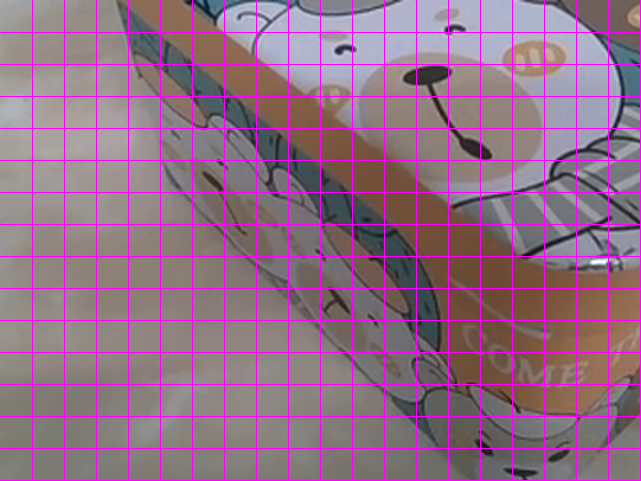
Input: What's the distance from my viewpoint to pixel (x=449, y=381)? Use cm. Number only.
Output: 14.1
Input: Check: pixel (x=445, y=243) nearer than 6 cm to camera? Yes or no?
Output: No
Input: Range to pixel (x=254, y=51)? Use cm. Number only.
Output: 12.9
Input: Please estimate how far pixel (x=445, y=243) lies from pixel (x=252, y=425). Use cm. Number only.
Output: 7.2
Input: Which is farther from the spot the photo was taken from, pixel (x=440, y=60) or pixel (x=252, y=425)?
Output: pixel (x=252, y=425)
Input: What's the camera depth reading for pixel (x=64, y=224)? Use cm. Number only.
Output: 20.8
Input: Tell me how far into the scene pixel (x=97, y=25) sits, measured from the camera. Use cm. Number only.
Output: 25.8
